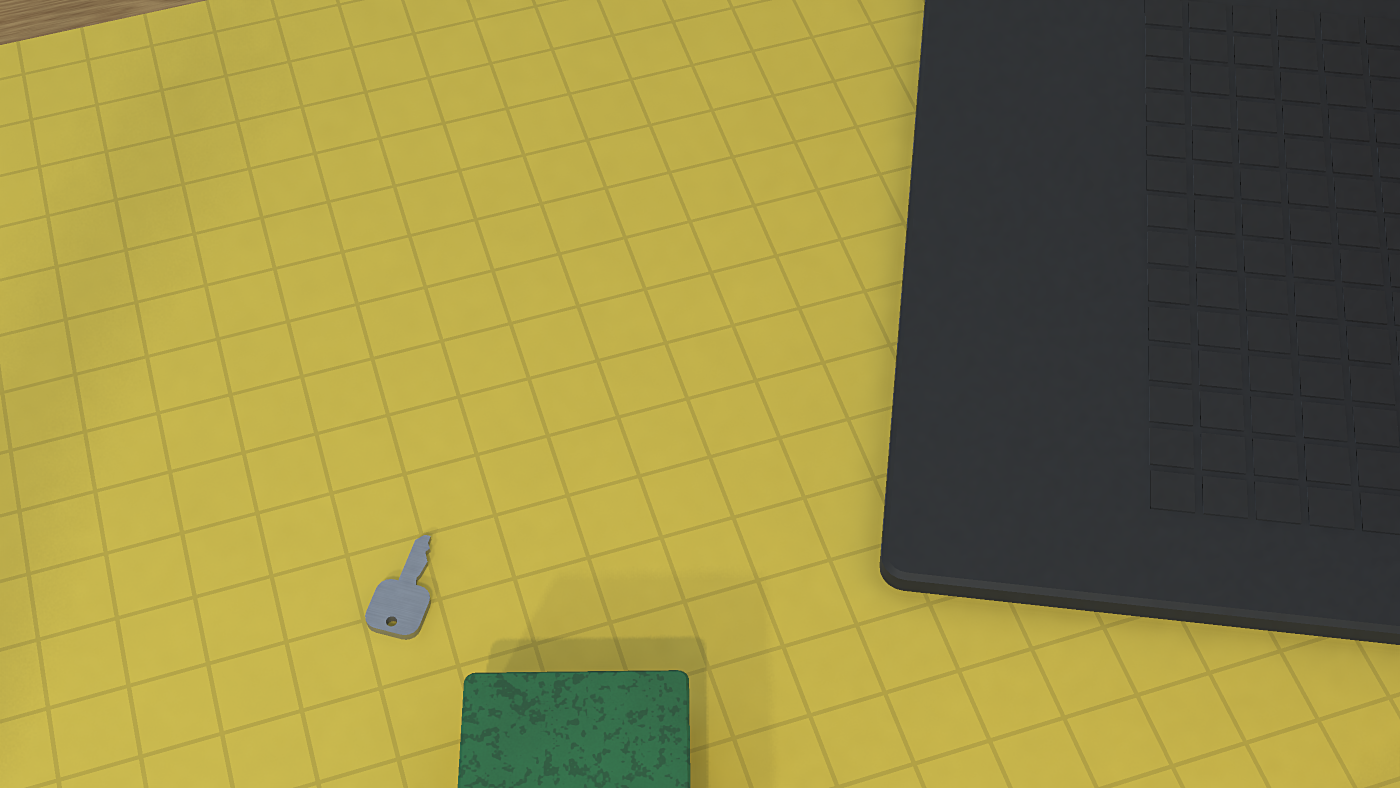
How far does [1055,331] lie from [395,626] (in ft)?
0.901

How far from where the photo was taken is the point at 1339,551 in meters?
0.688

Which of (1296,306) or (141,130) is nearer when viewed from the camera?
(1296,306)

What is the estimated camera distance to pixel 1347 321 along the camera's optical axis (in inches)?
29.37

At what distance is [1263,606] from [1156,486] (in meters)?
0.058

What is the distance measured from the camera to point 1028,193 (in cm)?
78.2

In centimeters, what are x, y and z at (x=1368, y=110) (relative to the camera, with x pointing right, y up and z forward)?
(28.1, 11.9, 80.8)

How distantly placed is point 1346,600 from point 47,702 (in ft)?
1.495

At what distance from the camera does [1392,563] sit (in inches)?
26.99

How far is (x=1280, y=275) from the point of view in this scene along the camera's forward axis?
758 millimetres

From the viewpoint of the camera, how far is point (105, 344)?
29.62 inches

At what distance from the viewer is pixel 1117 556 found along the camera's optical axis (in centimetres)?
68.7

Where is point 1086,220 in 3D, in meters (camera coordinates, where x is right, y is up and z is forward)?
(0.156, 0.070, 0.774)

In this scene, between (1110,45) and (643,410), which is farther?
(1110,45)

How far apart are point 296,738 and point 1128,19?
18.35 inches

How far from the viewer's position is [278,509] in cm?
71.0

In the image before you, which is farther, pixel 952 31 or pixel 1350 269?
pixel 952 31
